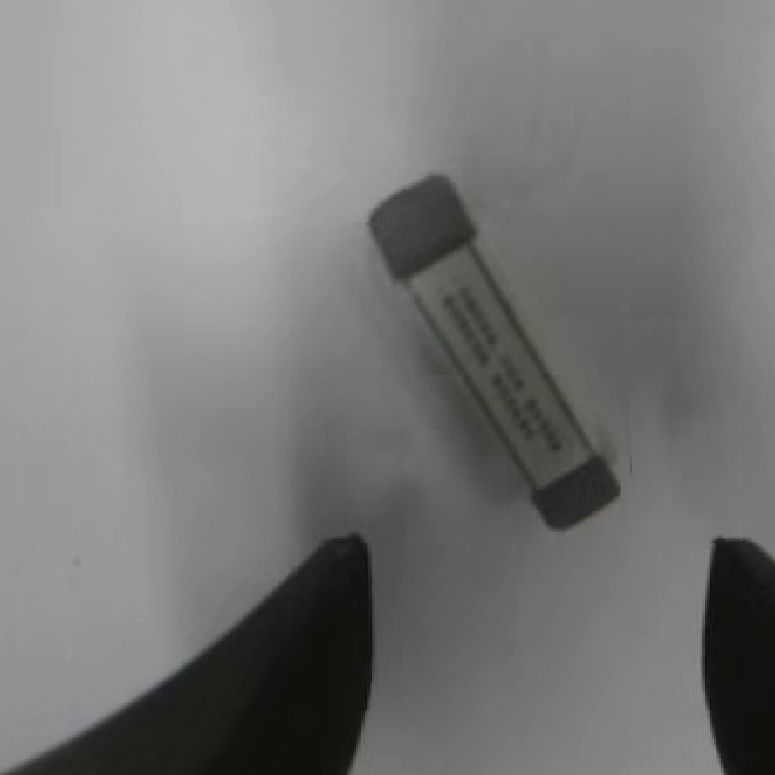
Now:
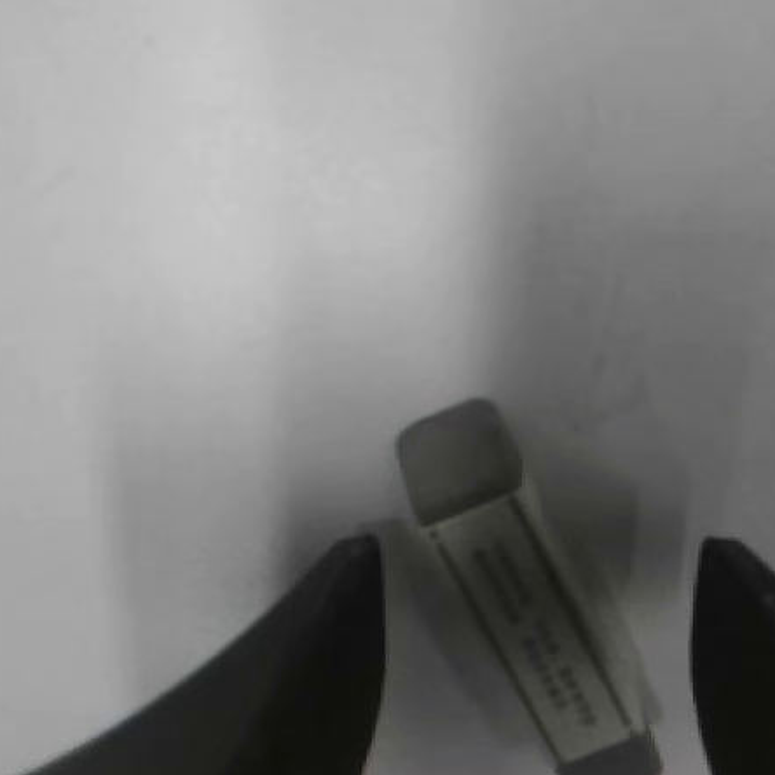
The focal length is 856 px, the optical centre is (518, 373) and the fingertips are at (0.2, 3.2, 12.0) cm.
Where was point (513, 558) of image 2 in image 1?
[478, 303]
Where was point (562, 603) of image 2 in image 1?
[523, 342]
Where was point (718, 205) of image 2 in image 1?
out of view
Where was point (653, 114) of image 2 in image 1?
out of view
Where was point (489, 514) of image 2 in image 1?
[454, 263]
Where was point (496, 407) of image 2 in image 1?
[449, 179]
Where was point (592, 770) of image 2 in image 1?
[562, 496]
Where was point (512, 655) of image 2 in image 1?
[485, 393]
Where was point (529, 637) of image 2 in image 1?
[498, 375]
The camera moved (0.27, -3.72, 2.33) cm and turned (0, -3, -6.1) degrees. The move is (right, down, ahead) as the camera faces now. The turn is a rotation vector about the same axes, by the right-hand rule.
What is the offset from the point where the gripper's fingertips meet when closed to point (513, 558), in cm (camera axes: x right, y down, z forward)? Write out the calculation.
Match in image 1: (478, 303)
Lens distortion: small
Corrected for the turn = (478, 303) rotated by (0, 3, 6.1) degrees = (530, 302)
Parallax in y = 302 - 558 = -256 px
Pixels from centre = 302 - 373 = -71 px
Depth = (focal length · move down - pixels from centre · move ahead) / parallax = (856 · (-3.72) - (-71) · 2.33) / (-256) = (-3184.32 - (-165.43)) / (-256) = -3018.89 / (-256) = 11.8 cm
Right of the camera = (x - centre x) · depth / focal length = (513 - 518) · 11.8 / 856 = -0.1 cm
Down from the camera = (y - centre y) · depth / focal length = (558 - 373) · 11.8 / 856 = 2.6 cm
Offset = (right, down, depth) - fingertips = (-0.1, 2.6, 11.8) - (0.2, 3.2, 12.0) = (-0.3, -0.6, -0.2) cm
Is that point where the fingertips would close? yes
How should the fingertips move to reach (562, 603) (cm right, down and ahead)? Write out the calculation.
Match in image 1: (523, 342)
Lens distortion: small
Corrected for the turn = (523, 342) rotated by (0, 3, 6.1) degrees = (571, 345)
Parallax in y = 345 - 603 = -258 px
Pixels from centre = 345 - 373 = -28 px
Depth = (focal length · move down - pixels from centre · move ahead) / parallax = (856 · (-3.72) - (-28) · 2.33) / (-258) = (-3184.32 - (-65.24)) / (-258) = -3119.08 / (-258) = 12.1 cm
Right of the camera = (x - centre x) · depth / focal length = (562 - 518) · 12.1 / 856 = 0.6 cm
Down from the camera = (y - centre y) · depth / focal length = (603 - 373) · 12.1 / 856 = 3.3 cm
Offset = (right, down, depth) - fingertips = (0.6, 3.3, 12.1) - (0.2, 3.2, 12.0) = (0.4, 0.1, 0.1) cm
Is that point where the fingertips would close? yes
